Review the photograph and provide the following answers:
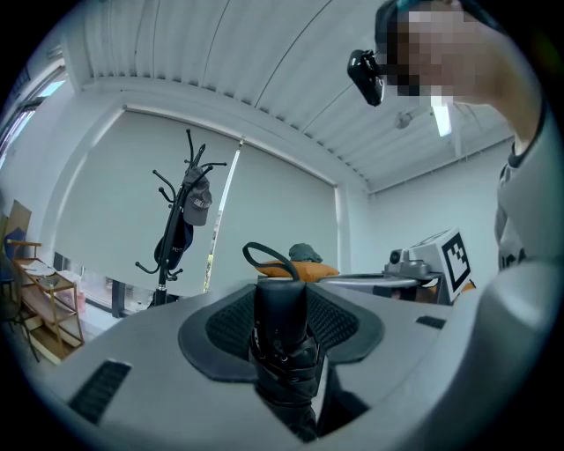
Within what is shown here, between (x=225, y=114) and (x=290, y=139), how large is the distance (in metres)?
0.894

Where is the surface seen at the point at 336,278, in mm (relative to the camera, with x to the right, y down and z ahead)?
(58, 60, 126)

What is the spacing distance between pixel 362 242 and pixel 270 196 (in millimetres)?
1771

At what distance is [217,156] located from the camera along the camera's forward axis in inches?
52.08

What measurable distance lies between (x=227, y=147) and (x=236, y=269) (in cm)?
138.6

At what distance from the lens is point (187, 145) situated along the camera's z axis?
1.158 metres

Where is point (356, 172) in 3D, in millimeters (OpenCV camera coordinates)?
(1521, -998, 2361)

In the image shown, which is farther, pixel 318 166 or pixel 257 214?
pixel 318 166

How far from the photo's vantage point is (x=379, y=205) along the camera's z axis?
244.2 centimetres

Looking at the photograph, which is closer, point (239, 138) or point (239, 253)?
point (239, 253)

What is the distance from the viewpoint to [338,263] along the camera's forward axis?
1930 millimetres

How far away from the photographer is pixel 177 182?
41.70 inches

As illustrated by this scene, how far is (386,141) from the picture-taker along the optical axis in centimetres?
154.7

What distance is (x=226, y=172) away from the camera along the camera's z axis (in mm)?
1351

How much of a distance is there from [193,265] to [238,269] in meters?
0.411

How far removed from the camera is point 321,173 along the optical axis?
2057 millimetres

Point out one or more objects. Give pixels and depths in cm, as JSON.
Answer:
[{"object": "rack", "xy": [182, 220], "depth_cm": 54.9}, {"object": "folded black umbrella", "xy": [283, 321], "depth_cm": 8.7}]

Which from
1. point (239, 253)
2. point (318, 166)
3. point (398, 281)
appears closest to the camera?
point (398, 281)
